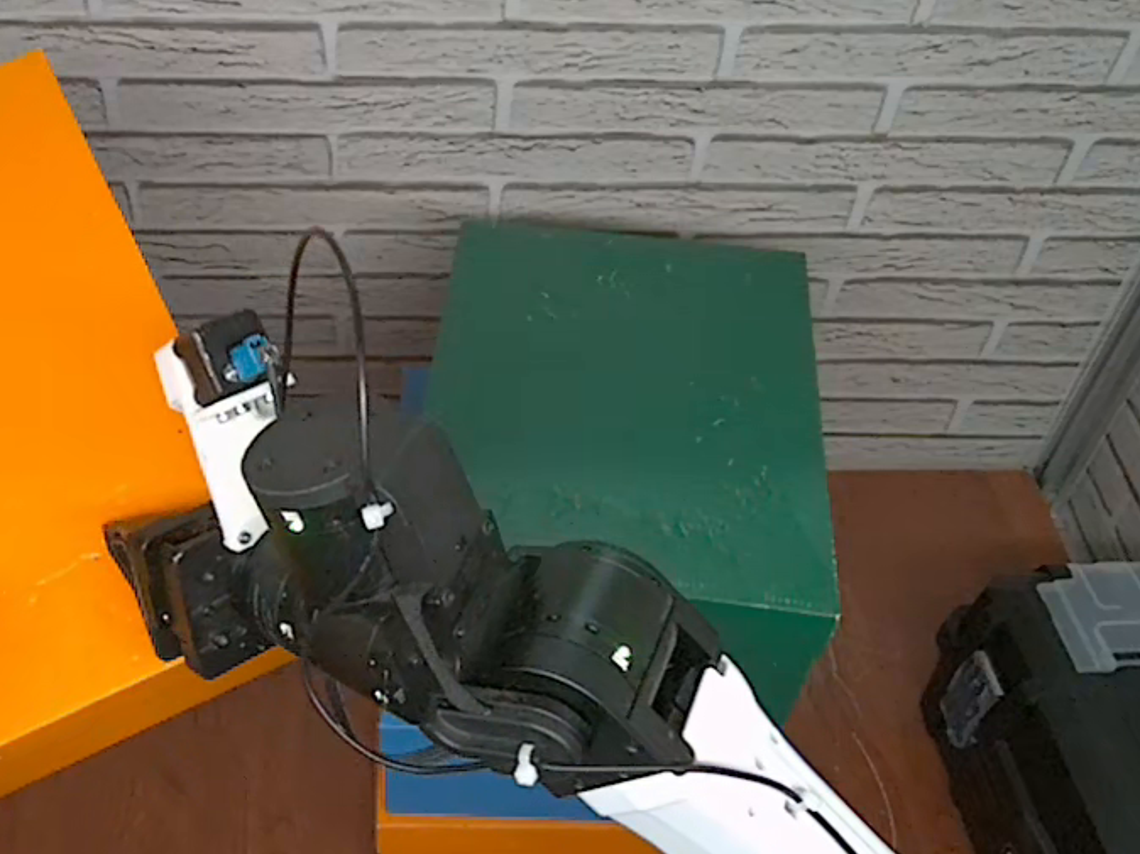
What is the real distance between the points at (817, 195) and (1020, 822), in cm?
54.1
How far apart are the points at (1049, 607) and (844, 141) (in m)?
0.414
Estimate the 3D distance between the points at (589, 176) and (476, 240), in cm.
20.0
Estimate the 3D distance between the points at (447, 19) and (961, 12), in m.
0.387
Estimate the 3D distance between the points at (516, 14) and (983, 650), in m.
0.594
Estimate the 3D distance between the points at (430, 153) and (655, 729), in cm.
72.3
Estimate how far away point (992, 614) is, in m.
0.917
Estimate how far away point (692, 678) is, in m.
0.448
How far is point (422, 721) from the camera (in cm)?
43.0
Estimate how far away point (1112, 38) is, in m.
0.933
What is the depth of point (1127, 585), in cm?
91.2
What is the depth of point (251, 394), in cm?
48.9
